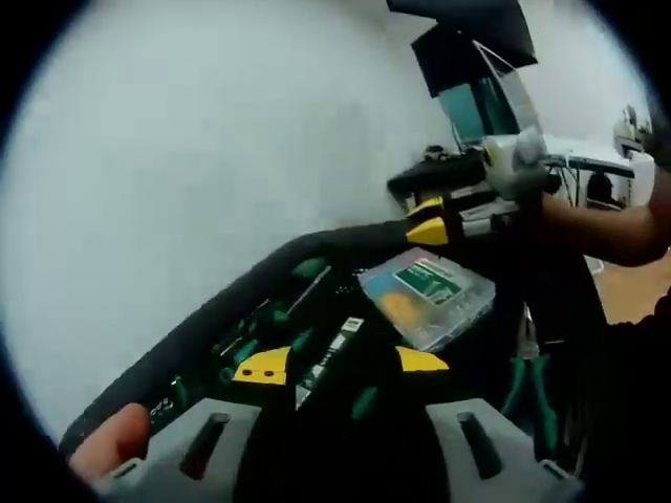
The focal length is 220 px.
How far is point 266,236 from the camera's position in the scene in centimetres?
62.3

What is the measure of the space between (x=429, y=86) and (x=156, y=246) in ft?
3.988

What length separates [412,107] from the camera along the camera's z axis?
138.3cm

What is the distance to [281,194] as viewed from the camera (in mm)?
658

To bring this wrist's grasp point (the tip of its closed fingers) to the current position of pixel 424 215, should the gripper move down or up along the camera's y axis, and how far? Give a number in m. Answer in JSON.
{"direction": "up", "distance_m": 0.096}

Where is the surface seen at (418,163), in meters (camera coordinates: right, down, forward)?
(0.525, -0.587, 1.347)

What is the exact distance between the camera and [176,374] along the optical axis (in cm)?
19.0

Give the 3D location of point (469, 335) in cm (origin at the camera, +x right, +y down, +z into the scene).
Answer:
(9.2, 6.0, 13.1)

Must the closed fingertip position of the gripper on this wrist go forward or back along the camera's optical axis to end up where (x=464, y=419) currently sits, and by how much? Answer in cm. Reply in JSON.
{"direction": "back", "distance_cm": 7.7}

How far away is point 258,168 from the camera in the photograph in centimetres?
59.1

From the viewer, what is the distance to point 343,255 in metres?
0.347

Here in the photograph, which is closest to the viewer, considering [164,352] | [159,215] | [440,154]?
[164,352]

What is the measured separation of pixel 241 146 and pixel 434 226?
22.35 inches

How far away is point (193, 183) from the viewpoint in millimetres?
445

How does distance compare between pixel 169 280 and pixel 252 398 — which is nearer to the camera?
pixel 252 398

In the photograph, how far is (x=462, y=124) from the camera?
2.393 feet

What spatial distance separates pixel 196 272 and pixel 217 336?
0.287 meters

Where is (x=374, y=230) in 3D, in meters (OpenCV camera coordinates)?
(0.066, -0.041, 0.424)

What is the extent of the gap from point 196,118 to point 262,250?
43.0 centimetres

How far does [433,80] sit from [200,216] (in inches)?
42.58

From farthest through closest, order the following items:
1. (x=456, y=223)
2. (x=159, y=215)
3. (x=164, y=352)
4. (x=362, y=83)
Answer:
(x=362, y=83) > (x=159, y=215) > (x=164, y=352) > (x=456, y=223)

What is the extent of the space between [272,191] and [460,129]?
816 mm

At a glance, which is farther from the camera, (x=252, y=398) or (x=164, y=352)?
(x=164, y=352)

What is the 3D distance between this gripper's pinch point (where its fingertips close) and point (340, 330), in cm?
7.3

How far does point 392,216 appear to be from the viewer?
1.158m

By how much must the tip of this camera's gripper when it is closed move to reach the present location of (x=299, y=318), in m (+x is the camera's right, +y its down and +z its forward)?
(-0.043, 0.023, 0.110)

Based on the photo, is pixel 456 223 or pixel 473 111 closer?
pixel 456 223
